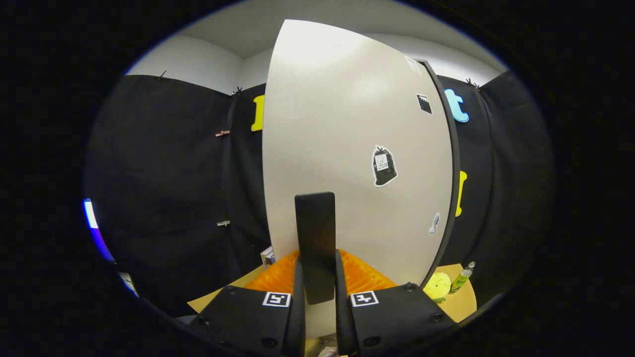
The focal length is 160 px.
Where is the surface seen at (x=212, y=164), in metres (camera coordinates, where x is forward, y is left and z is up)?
(0.842, 0.685, 0.148)

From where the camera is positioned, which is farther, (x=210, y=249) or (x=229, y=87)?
(x=229, y=87)

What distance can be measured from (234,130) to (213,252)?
0.938 m

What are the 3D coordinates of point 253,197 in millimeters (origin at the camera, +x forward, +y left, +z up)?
(931, 416, -85)

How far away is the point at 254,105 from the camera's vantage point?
2.929 ft

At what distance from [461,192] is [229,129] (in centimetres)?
150.9

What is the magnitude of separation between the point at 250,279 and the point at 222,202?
0.573 meters

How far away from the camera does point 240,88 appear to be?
941 mm

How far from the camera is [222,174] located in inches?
36.13

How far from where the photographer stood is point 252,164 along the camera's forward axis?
91.7 cm

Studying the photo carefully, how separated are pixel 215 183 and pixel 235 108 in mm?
624

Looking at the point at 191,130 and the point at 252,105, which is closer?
the point at 191,130

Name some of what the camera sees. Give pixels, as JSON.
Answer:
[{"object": "green bottle", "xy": [461, 278]}, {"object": "yellow soft toy", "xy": [436, 287]}]

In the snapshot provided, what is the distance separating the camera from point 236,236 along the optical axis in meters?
0.943

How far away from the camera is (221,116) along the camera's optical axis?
0.888m

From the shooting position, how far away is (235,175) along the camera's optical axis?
0.935 meters

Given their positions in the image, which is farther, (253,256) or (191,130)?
(253,256)

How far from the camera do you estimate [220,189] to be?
0.895 metres
